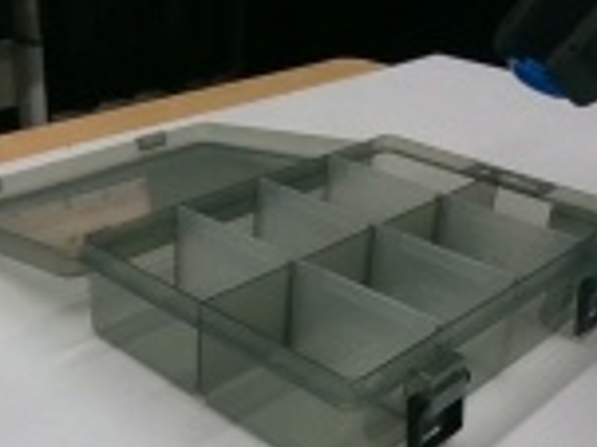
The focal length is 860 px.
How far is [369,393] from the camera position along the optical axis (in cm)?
24.8

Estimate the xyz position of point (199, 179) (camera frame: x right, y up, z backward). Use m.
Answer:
(-0.056, 0.023, -0.475)

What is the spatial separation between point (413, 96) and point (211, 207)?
1.157 ft

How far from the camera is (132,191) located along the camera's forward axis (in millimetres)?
456

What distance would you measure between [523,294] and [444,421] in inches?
2.38

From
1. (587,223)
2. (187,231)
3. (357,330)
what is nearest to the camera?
(357,330)

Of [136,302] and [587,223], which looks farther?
[587,223]

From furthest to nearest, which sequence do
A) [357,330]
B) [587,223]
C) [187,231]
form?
[587,223]
[187,231]
[357,330]

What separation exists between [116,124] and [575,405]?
16.42 inches

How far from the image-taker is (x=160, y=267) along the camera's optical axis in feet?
1.141

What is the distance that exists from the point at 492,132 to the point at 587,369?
0.972 feet

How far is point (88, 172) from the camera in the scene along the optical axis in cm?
47.5

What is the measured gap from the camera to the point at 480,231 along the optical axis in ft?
1.230

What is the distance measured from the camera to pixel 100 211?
43.2cm

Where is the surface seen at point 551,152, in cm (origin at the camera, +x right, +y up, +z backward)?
(16.0, 4.4, -58.1)

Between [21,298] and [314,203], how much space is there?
0.429ft

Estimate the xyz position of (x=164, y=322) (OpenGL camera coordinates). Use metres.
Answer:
(-0.048, -0.035, -0.301)

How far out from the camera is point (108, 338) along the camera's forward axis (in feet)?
1.078

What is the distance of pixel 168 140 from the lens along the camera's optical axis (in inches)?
21.02

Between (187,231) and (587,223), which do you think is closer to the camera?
(187,231)

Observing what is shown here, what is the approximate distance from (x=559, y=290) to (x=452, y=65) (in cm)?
48.4

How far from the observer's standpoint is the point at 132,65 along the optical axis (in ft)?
6.671

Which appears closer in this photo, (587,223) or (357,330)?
(357,330)
